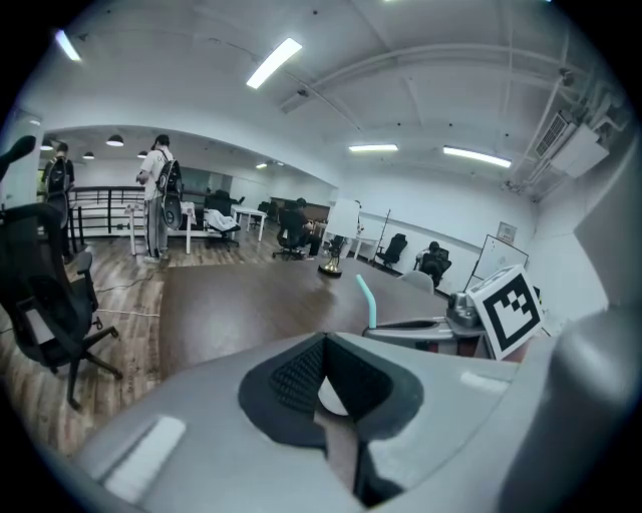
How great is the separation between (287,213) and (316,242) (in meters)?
0.784

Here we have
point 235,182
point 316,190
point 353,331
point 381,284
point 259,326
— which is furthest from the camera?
point 316,190

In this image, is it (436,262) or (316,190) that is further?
(316,190)

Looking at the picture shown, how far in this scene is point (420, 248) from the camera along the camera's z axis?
11.504 feet

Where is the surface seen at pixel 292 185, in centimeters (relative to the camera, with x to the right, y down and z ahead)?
(-120.3, -291.9, 570.5)

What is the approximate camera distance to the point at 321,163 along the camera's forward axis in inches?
161.08

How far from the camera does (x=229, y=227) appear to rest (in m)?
2.485

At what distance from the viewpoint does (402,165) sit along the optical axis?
3545mm

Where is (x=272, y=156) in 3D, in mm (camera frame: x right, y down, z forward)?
(-1199, -2441, 3150)

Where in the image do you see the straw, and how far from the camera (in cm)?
[372,312], 18.5 cm

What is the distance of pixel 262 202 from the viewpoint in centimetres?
518.5

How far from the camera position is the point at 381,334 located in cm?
15.4

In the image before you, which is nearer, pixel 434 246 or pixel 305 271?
pixel 305 271

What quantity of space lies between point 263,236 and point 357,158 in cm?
379.0

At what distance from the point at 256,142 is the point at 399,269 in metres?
4.767

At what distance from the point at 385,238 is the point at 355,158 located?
107.65 inches

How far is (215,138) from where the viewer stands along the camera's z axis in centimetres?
221.9

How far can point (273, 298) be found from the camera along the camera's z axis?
0.450 m
